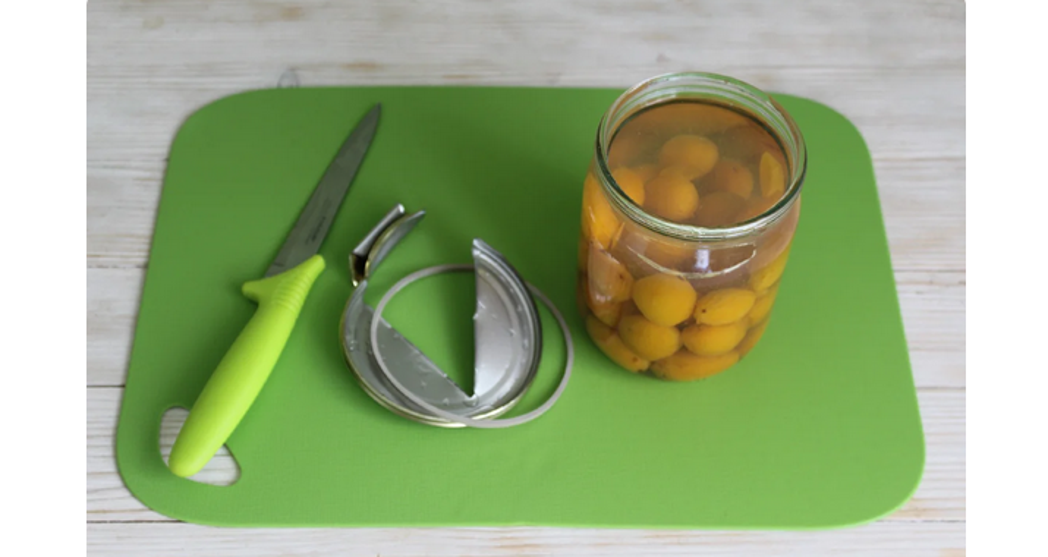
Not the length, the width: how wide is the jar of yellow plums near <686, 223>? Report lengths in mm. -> The real width of the jar of yellow plums near <686, 223> is roughly 85 millimeters.
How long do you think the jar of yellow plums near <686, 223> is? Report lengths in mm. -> The maximum extent of the jar of yellow plums near <686, 223> is roughly 124 millimeters.
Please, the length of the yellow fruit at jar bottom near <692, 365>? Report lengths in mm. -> The estimate for the length of the yellow fruit at jar bottom near <692, 365> is 37 millimeters.
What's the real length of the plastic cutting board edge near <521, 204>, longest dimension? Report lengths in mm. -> Based on the photo, the length of the plastic cutting board edge near <521, 204> is estimated at 345 millimeters.
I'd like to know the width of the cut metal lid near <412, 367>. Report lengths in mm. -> The true width of the cut metal lid near <412, 367> is 87 millimeters.
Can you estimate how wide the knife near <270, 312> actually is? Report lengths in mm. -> For the knife near <270, 312>, the width is 26 millimeters.
